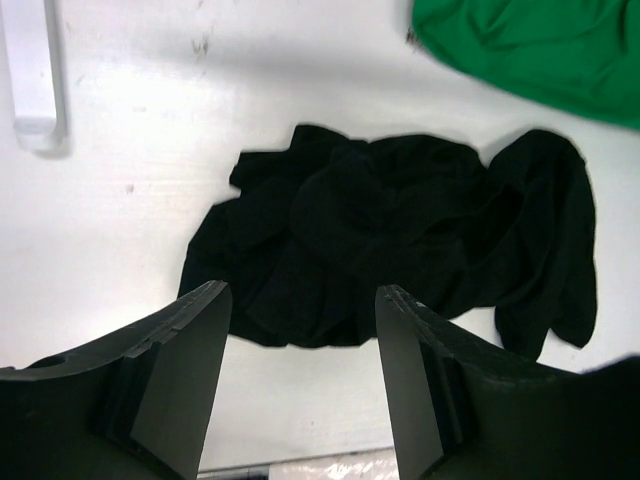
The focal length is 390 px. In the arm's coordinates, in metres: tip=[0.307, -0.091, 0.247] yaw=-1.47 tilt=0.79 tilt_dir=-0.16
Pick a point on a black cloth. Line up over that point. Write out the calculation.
Black cloth: at (338, 217)
Where the gripper would land: (254, 238)
Error right in the picture ≈ 0.049 m
Error up in the picture ≈ 0.021 m
Picture right, in the arm's axes = (cos(yaw), sin(yaw)) = (cos(-1.47), sin(-1.47)) = (0.101, -0.995)
Picture up, in the arm's axes = (-sin(yaw), cos(yaw)) = (0.995, 0.101)
Move = error right · picture right + error up · picture up = 0.049 · (0.101, -0.995) + 0.021 · (0.995, 0.101) = (0.026, -0.047) m
New position = tip + move = (0.307, -0.091) + (0.026, -0.047) = (0.333, -0.138) m
Distance to move = √(0.026² + (-0.047)²) = 0.054 m
Already lined up (within 0.02 m)? 0.054 ≥ 0.02, so no
